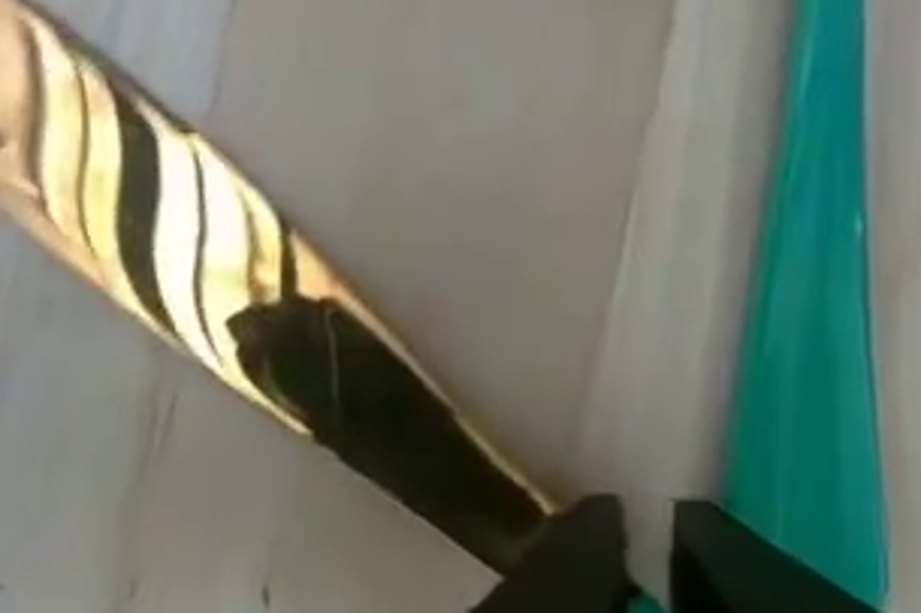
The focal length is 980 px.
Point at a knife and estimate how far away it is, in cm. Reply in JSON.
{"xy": [95, 173], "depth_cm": 10.3}
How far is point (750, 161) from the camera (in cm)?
11.0
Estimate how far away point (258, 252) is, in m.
0.105
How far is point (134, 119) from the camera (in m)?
0.102
